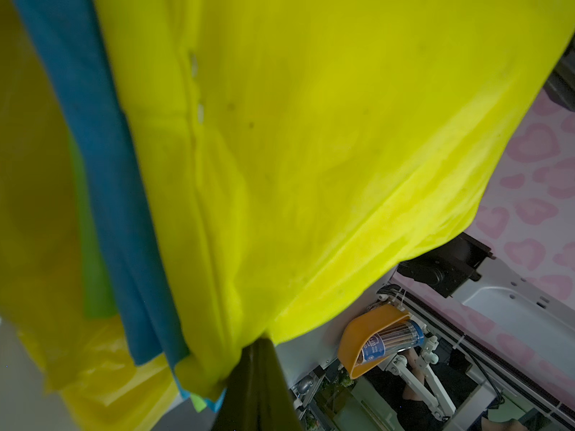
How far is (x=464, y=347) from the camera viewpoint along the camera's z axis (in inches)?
27.65

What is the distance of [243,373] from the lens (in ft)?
0.237

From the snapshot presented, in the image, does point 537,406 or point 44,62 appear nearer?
point 44,62

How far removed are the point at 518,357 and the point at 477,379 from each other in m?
0.104

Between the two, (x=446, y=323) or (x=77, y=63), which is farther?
(x=446, y=323)

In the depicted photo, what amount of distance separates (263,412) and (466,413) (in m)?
0.848

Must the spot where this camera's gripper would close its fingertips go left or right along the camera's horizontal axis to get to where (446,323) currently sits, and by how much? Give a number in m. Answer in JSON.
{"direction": "right", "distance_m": 0.443}

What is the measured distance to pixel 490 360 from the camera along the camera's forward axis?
676 mm

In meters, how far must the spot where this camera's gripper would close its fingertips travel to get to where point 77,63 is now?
0.101

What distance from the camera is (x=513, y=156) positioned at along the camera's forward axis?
22.91 inches

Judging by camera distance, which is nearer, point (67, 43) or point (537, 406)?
point (67, 43)

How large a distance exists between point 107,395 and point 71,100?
10.1 cm

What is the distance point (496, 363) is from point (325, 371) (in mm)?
422

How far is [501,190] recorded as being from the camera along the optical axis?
600 millimetres

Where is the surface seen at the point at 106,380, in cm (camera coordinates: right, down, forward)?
(-7.2, 6.1, 8.7)

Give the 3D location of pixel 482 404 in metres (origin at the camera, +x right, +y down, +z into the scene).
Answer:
(0.461, 0.425, 0.645)

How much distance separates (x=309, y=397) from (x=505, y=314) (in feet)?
1.951

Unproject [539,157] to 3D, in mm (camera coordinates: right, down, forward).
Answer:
(505, -110, 560)

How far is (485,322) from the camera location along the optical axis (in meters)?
0.680

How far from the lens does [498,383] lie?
67.7 centimetres

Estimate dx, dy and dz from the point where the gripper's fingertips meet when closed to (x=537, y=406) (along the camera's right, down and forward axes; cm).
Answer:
(59.1, 37.0, 55.3)

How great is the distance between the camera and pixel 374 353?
702 mm

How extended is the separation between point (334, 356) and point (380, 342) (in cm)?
16.5

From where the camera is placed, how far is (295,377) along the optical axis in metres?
0.607

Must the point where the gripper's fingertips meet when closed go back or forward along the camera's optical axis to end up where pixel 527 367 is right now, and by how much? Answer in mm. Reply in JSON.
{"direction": "forward", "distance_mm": 554}
